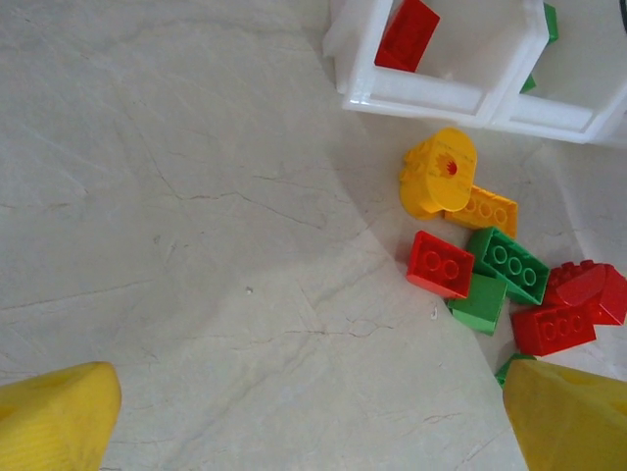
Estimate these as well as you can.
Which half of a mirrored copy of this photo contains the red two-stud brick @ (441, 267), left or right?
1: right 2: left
2
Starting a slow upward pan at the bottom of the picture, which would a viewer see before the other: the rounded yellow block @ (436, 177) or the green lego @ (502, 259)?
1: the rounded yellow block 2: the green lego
2
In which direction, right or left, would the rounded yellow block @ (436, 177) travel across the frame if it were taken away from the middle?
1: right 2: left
1
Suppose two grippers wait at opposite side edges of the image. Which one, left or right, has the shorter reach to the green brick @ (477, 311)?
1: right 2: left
1
